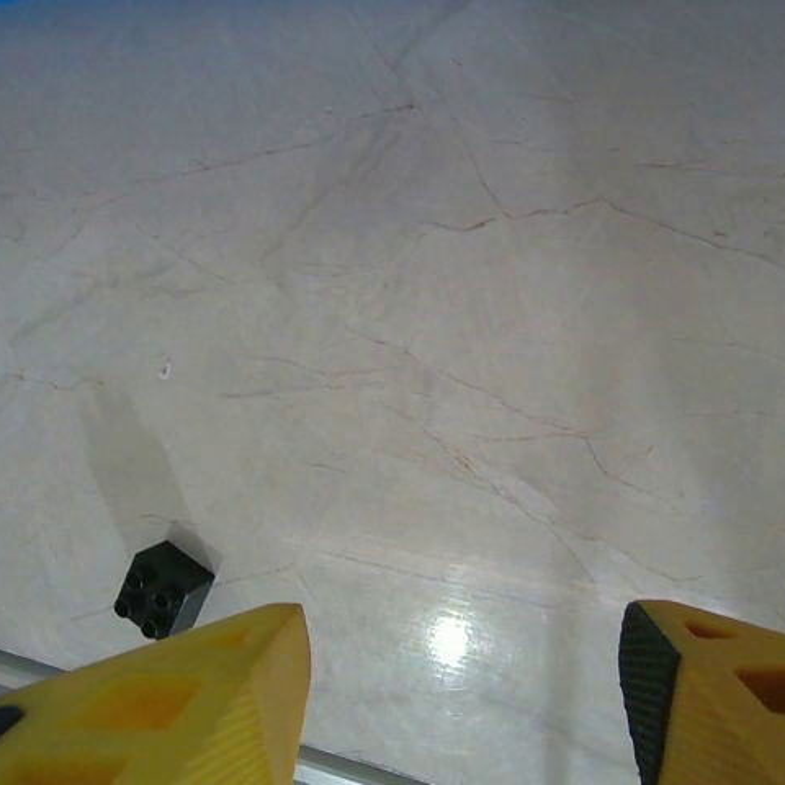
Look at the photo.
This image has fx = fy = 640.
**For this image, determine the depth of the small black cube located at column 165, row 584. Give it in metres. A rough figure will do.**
0.28 m.

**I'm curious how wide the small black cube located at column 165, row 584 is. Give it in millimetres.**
35 mm.

